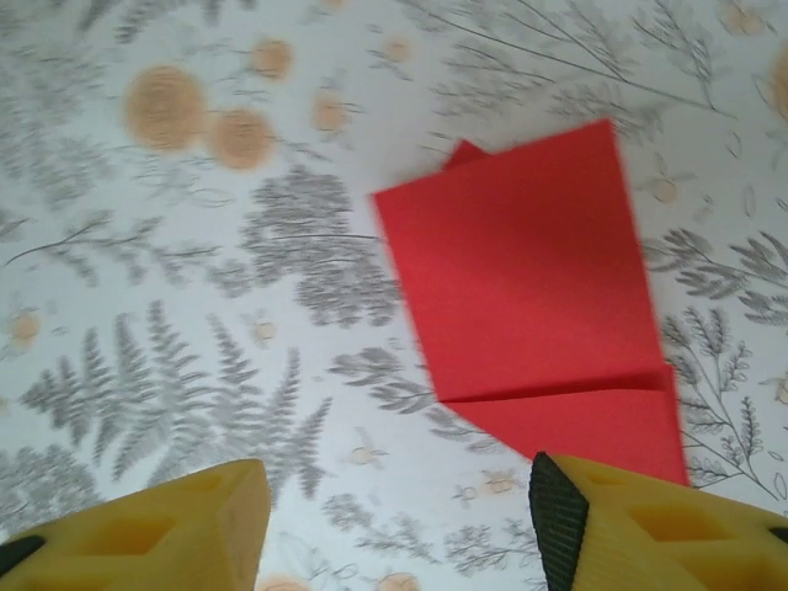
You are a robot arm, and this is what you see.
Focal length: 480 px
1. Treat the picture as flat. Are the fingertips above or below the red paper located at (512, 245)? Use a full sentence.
In the picture, the fingertips are below the red paper located at (512, 245).
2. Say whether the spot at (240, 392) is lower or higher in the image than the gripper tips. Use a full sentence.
The spot at (240, 392) is higher in the image.
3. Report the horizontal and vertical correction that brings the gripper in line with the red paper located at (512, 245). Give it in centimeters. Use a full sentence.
4.8 cm to the right and 0.5 cm up should do it.
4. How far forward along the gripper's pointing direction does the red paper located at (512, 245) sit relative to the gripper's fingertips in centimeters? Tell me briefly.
The red paper located at (512, 245): 12.1 cm.
